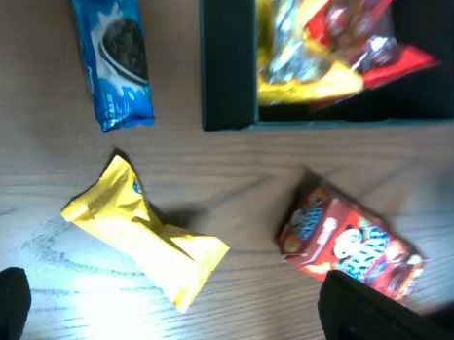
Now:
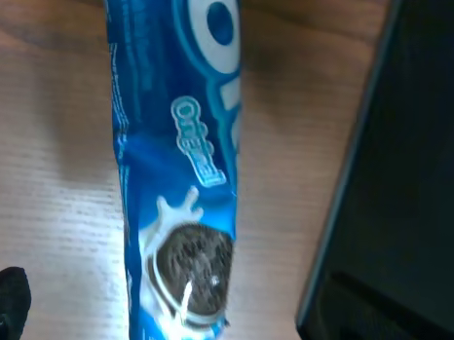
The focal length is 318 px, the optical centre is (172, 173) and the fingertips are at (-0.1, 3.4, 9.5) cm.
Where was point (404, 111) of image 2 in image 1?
out of view
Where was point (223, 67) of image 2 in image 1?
out of view
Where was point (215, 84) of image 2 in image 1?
out of view
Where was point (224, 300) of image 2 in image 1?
[146, 71]
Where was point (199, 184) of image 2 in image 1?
[117, 0]
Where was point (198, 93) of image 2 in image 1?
out of view
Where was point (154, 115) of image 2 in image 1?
out of view
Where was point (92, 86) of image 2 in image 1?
out of view
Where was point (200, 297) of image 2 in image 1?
[131, 62]
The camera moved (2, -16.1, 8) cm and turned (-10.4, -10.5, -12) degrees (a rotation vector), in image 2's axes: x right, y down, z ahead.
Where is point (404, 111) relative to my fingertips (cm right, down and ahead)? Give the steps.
Match in image 1: out of view, so can't triangulate
Estimated depth: about 12.5 cm
Right of the camera: about 9.3 cm
Down from the camera: about -2.5 cm
From the fingertips = (right, down, depth) - fingertips = (9.3, -2.5, 12.5) - (-0.1, 3.4, 9.5) = (9.4, -5.9, 3.0) cm
If I closed now, would that point be between the fingertips? no
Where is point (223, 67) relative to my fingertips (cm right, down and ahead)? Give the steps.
Match in image 1: out of view, so can't triangulate
Estimated depth: about 9.6 cm
Right of the camera = (x - centre x) * depth / focal length = (223 - 172) * 9.6 / 318 = 1.5 cm
Down from the camera = (y - centre y) * depth / focal length = (67 - 173) * 9.6 / 318 = -3.2 cm
From the fingertips = (right, down, depth) - fingertips = (1.5, -3.2, 9.6) - (-0.1, 3.4, 9.5) = (1.6, -6.6, 0.1) cm
If I closed now, would that point be between the fingertips? no
